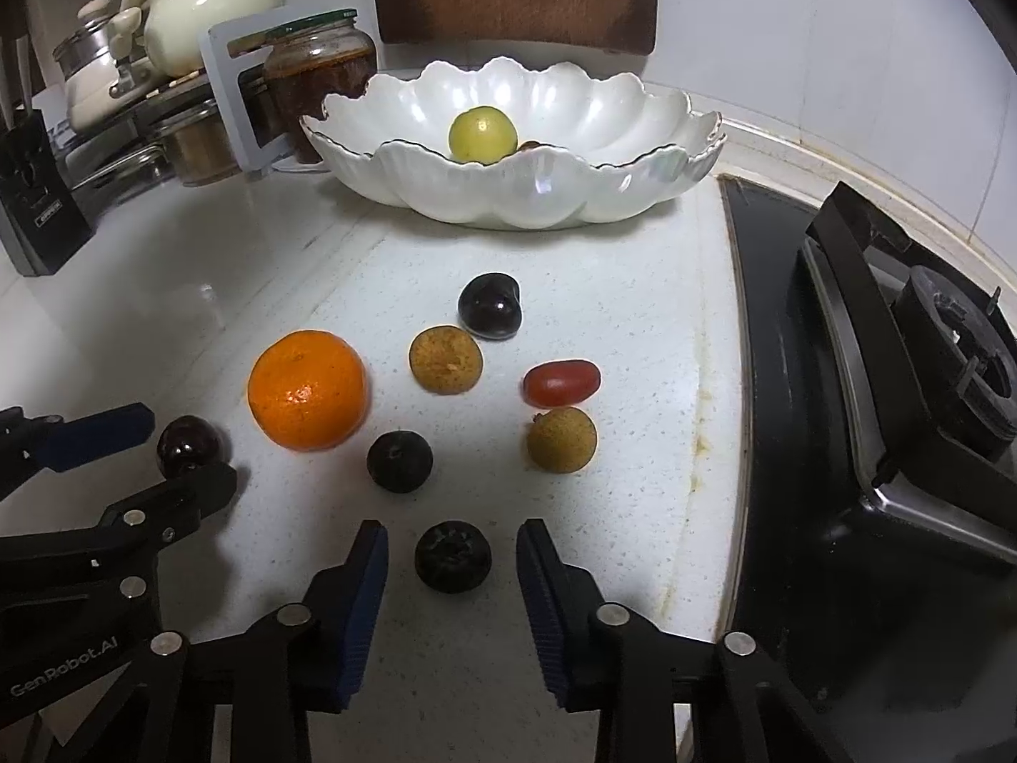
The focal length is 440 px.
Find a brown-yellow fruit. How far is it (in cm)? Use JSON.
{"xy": [562, 435], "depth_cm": 13.7}
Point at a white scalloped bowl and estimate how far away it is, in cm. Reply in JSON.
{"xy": [606, 138], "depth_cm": 30.1}
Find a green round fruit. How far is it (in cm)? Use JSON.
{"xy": [483, 136], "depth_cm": 25.3}
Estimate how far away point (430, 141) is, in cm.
32.1
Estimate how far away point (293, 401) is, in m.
0.141
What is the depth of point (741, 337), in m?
0.179
